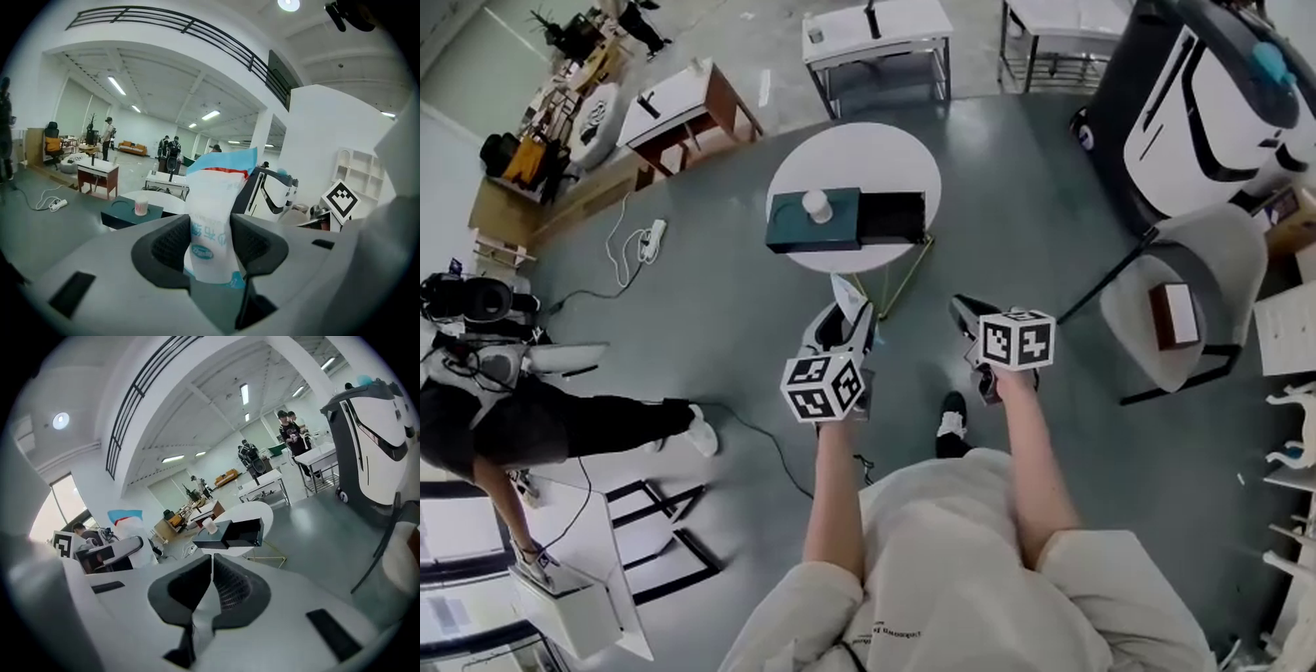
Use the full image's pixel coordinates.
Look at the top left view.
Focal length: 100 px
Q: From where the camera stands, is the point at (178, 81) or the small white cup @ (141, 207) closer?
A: Between the point at (178, 81) and the small white cup @ (141, 207), the lens is nearest to the small white cup @ (141, 207).
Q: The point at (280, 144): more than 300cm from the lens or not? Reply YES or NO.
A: YES
